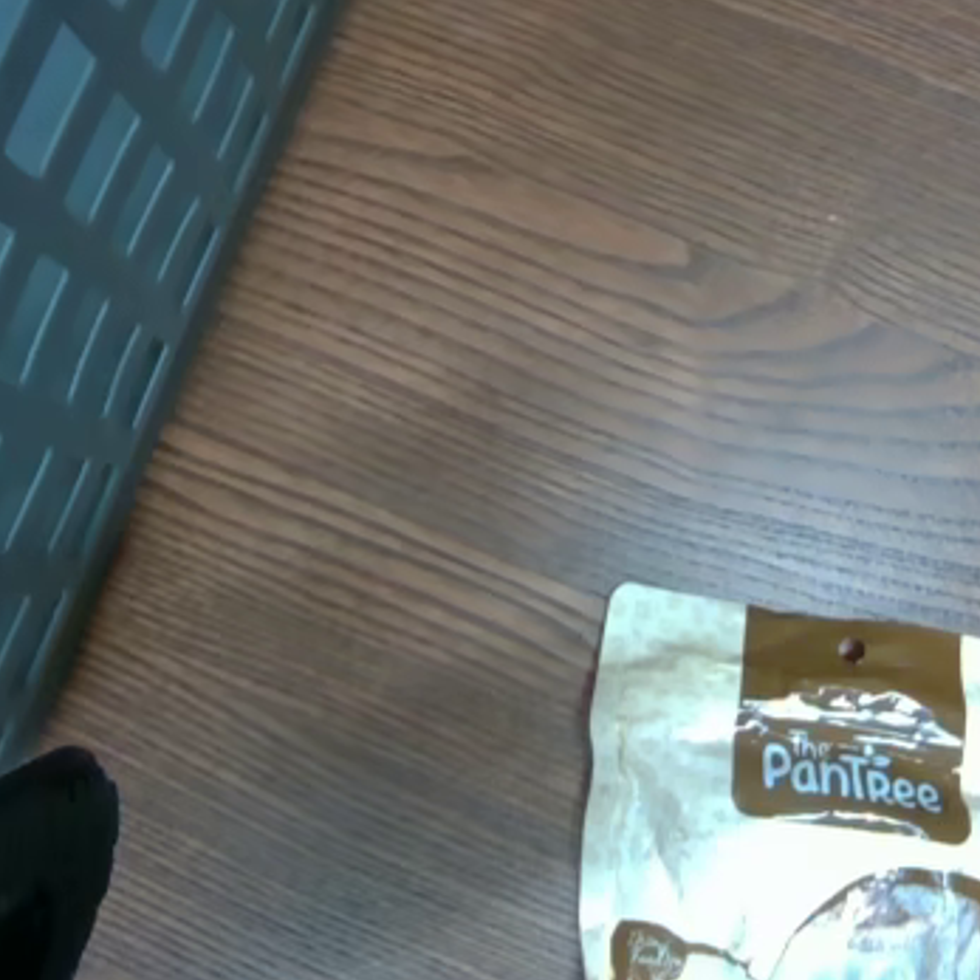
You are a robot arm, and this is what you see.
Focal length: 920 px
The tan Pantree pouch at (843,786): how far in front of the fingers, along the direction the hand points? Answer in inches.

5.3 in

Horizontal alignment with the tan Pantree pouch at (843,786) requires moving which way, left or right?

Right

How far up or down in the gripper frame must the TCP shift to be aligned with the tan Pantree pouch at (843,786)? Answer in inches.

Down 5.2 in

